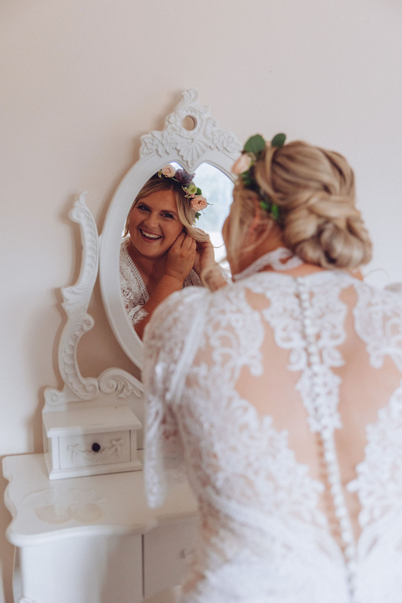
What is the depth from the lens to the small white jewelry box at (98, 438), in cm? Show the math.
Edges: (43, 427), (141, 427)
Physical size parallel to the image plane: about 30.0 cm
Size in pixels = 141 - 43 = 98 px
Focal length: about 500 px
Depth = focal length * physical size / size in pixels = 500 * 30.0 / 98 = 153.1 cm
